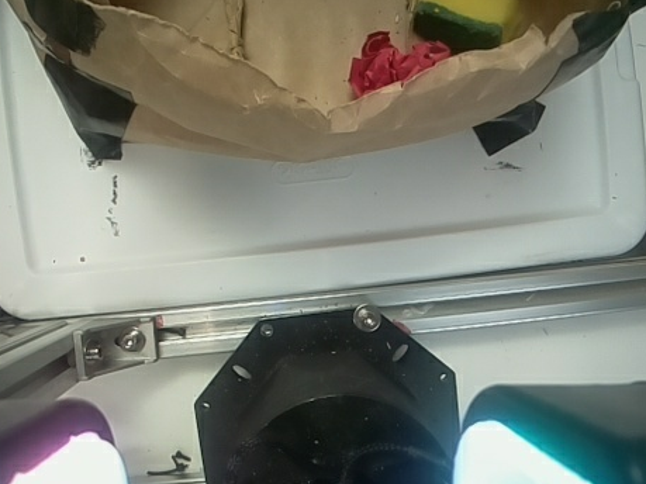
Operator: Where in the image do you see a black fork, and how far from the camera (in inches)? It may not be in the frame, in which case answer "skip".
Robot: skip
